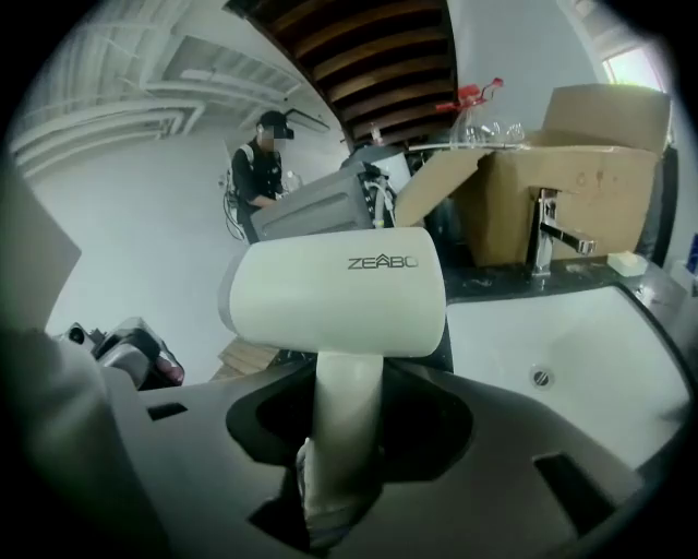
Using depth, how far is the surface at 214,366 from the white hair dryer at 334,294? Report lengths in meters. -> 2.130 m
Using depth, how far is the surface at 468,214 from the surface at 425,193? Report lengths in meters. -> 0.191 m
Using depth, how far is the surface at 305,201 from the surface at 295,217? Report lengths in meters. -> 0.082 m
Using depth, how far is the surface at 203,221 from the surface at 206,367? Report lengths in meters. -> 1.540 m
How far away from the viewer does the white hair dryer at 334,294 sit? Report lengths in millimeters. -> 74 mm
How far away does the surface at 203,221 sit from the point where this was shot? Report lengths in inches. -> 53.6 in
